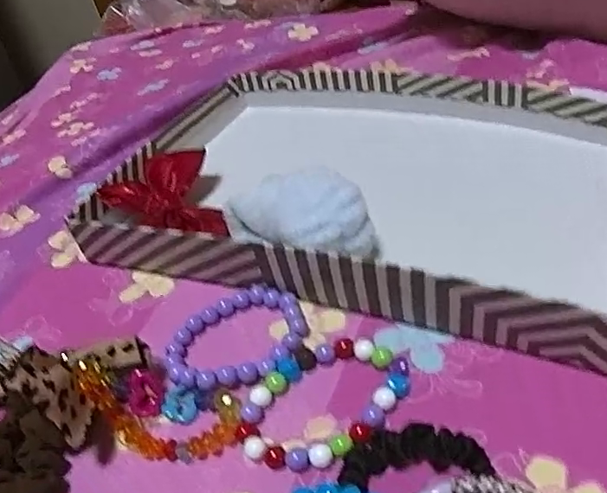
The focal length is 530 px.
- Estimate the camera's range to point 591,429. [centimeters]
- 19 centimeters
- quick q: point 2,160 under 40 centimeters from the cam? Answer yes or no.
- no
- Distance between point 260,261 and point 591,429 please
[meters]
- 0.17 meters
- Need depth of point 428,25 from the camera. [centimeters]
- 61 centimeters
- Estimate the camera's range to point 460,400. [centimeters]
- 21 centimeters
